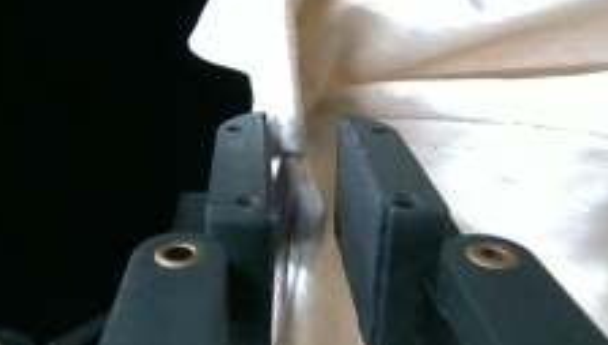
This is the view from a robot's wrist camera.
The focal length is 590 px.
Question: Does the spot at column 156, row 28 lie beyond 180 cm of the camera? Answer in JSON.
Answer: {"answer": false}

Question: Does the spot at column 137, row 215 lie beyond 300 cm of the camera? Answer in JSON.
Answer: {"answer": false}

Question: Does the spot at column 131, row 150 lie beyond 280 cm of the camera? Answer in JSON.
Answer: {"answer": false}

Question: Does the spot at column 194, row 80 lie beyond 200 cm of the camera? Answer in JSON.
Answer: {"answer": false}

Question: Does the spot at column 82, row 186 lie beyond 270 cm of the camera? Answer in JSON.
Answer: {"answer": false}

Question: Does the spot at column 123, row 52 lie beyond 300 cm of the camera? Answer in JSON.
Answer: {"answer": false}

